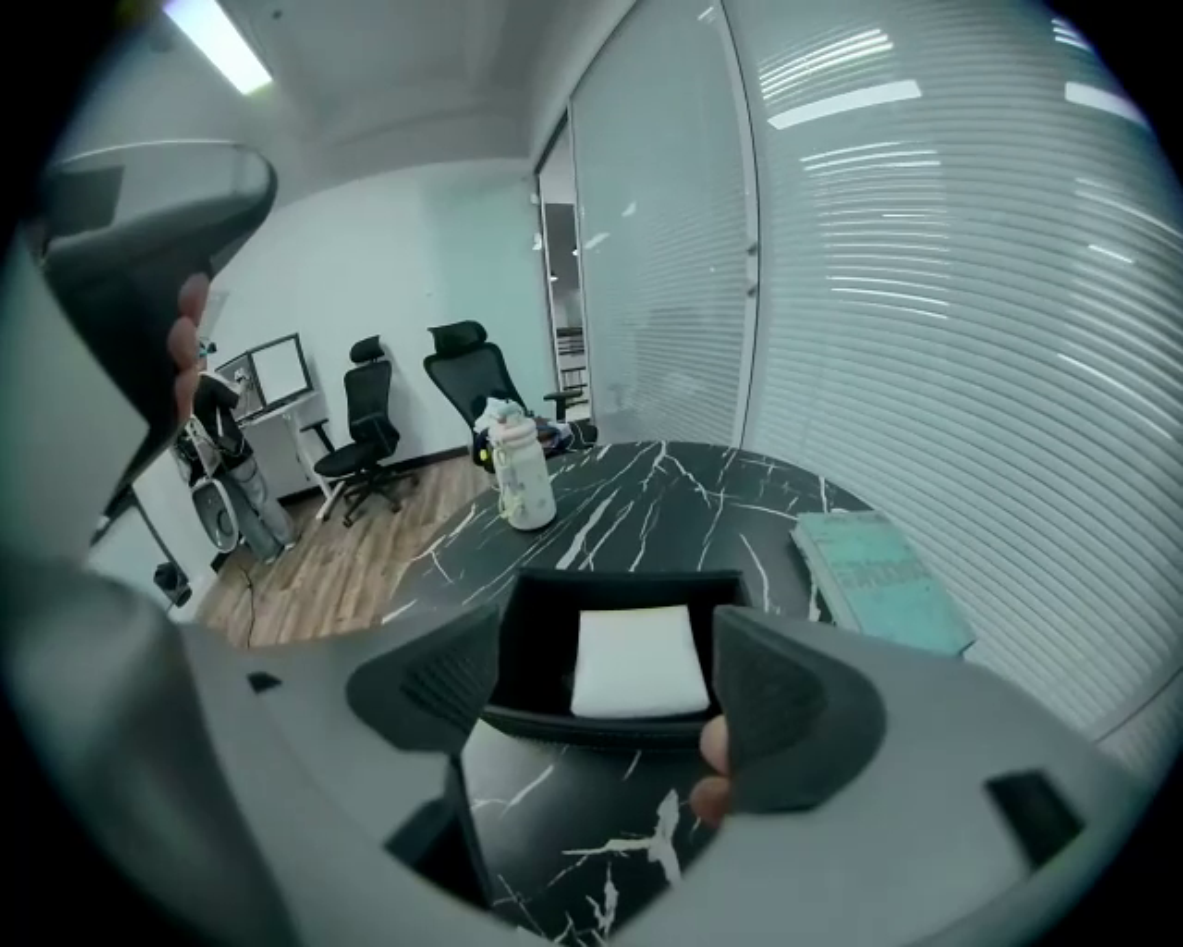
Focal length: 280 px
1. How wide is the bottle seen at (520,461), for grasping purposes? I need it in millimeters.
67
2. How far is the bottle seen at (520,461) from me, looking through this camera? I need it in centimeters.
37.1
